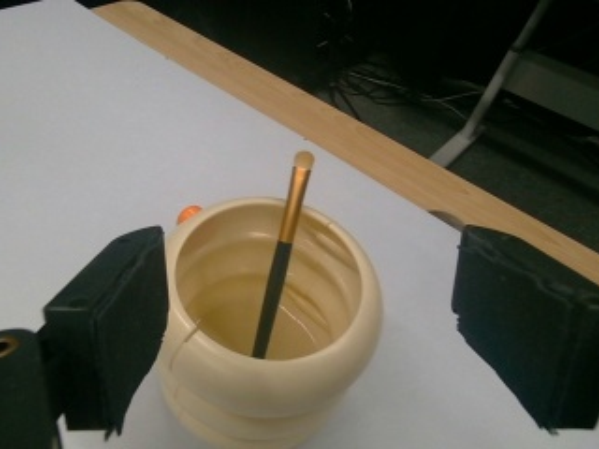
What is the depth value of the point at (352,36) (centimeters)?
Answer: 179.5
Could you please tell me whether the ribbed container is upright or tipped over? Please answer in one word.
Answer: Upright
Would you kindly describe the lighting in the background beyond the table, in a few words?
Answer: Dark and dimly lit
Tell me the distance between the camera and the point at (364,176). Use centimeters.
Answer: 37.6
If I'm looking through this camera, how far away is the cream pot at (274,388) (centimeters)?
Answer: 14.5
What is the direct line distance between the cream pot at (274,388) and the point at (163,161) (centimeters)?
Answer: 25.1
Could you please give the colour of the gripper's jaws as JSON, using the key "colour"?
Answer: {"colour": "black"}
